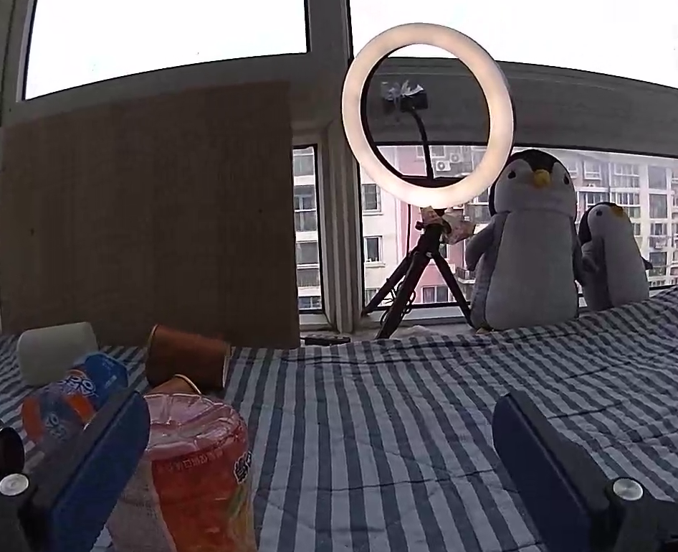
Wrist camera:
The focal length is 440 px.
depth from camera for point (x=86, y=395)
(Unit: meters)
0.320
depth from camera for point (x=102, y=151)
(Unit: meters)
0.629
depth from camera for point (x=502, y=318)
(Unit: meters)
0.640
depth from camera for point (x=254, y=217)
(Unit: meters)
0.633
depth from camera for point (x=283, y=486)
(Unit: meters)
0.289
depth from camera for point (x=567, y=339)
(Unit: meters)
0.550
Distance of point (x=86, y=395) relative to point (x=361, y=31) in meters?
0.691
